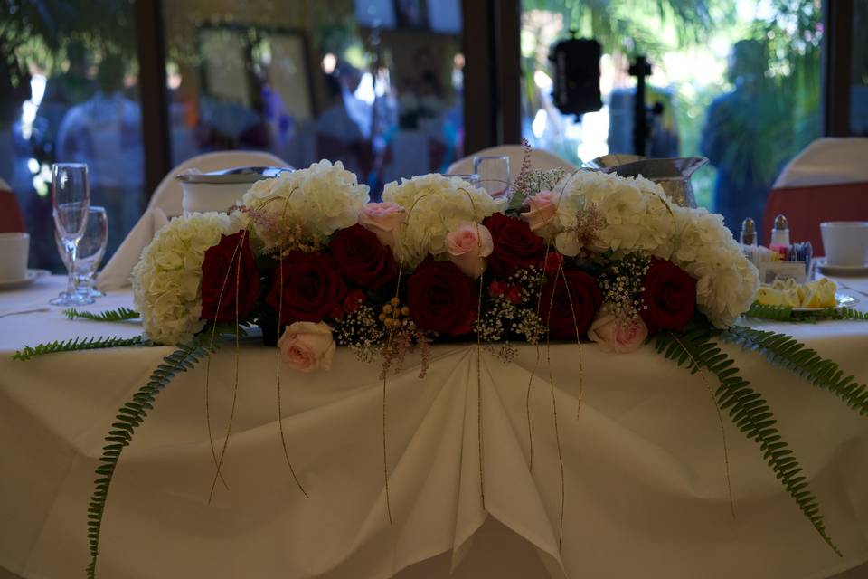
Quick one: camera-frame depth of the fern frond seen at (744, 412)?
approximately 1.63 metres
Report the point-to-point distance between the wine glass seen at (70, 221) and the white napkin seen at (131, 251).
approximately 0.18 metres
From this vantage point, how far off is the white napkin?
approximately 2.40 metres
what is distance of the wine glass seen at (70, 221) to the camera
approximately 2.24 metres
